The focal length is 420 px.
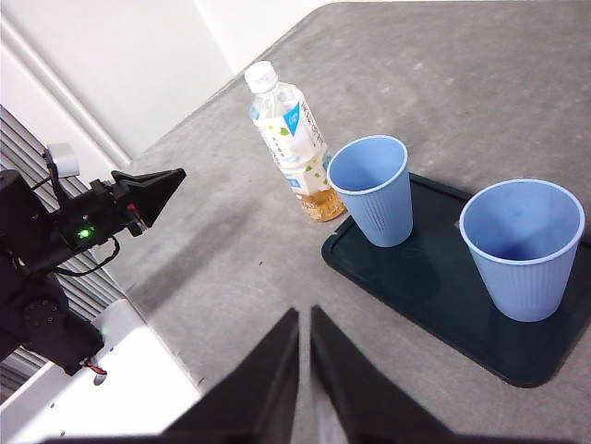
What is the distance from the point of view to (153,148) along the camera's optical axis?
86.2 centimetres

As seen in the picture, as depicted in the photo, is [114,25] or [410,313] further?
[114,25]

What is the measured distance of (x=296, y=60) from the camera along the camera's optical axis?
2.837 feet

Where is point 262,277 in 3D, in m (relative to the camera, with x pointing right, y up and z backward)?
(-0.050, -0.072, -0.519)

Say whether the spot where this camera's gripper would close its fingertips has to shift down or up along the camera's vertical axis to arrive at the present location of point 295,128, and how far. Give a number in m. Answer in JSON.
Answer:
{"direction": "up", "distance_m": 0.128}

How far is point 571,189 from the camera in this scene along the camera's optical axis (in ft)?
1.429

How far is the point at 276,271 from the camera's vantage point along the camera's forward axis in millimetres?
517

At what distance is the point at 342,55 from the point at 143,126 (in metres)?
0.936

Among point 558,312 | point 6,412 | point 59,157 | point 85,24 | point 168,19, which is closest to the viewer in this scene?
point 558,312

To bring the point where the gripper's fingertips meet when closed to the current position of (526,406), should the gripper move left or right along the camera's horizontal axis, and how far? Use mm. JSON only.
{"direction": "right", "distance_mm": 175}

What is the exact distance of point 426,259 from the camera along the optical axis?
442 mm

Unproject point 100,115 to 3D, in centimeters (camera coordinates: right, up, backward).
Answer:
(-67.3, 35.0, -139.0)

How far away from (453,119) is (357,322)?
0.317 meters

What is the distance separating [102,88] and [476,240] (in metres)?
1.361

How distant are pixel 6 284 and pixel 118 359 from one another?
0.161 meters

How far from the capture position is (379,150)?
0.443 m

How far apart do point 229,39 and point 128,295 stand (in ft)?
3.605

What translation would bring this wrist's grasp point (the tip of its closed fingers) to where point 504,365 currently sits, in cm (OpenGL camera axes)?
(16.7, -9.1, -22.5)

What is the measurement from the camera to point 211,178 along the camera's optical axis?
70.9 cm

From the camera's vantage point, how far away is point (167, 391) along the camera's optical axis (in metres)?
0.466

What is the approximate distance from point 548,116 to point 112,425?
62.4 centimetres

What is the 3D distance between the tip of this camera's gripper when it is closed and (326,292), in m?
0.350

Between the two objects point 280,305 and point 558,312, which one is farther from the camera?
point 280,305

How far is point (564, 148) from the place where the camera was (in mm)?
470

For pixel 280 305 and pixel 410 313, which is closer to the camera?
pixel 410 313

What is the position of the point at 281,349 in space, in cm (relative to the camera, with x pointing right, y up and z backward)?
(-0.5, -2.9, -9.4)

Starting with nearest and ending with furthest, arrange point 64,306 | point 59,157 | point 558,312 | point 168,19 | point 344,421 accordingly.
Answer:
point 344,421, point 558,312, point 59,157, point 64,306, point 168,19
